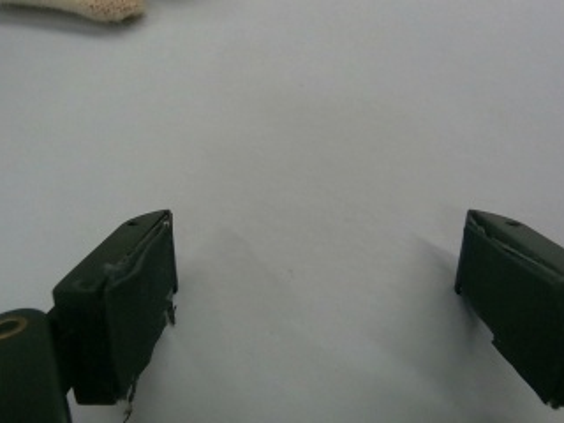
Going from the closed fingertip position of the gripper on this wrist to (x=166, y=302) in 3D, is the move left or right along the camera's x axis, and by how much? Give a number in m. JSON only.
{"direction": "left", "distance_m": 0.036}

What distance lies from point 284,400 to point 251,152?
0.077m

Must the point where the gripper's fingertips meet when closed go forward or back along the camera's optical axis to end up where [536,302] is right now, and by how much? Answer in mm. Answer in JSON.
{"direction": "back", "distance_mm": 47}

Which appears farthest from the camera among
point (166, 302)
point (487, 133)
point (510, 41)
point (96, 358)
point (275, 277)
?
point (510, 41)

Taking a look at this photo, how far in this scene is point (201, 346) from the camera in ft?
0.330

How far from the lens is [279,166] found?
12.7 centimetres

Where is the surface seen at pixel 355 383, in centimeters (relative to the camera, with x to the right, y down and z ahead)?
(1.9, 4.4, 9.7)

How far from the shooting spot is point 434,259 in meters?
0.112

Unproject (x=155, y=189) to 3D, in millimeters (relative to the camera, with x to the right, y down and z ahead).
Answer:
(-40, -7, 123)

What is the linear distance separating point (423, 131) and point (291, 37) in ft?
0.222

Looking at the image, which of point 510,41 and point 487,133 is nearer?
point 487,133

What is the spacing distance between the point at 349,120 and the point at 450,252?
5.7 centimetres

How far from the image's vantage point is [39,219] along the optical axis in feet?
0.388

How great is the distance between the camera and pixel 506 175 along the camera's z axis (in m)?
0.126

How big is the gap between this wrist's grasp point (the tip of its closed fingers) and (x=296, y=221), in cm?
0.8

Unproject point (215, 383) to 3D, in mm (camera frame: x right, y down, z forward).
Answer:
(-17, 43, 97)

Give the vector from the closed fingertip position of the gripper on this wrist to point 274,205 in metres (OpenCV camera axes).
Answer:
(-0.012, -0.008, 0.008)

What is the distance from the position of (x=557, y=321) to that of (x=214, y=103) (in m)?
0.120

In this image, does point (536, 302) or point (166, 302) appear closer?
point (536, 302)

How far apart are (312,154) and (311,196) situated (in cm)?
1.7

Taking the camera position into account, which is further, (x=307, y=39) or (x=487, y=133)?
(x=307, y=39)

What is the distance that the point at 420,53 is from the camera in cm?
15.3

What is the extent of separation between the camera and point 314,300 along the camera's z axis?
0.106 m

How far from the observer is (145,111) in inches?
5.47

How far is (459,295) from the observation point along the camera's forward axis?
10.3 cm

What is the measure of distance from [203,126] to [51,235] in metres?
0.060

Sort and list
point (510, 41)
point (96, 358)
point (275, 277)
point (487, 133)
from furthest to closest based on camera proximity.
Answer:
1. point (510, 41)
2. point (487, 133)
3. point (275, 277)
4. point (96, 358)
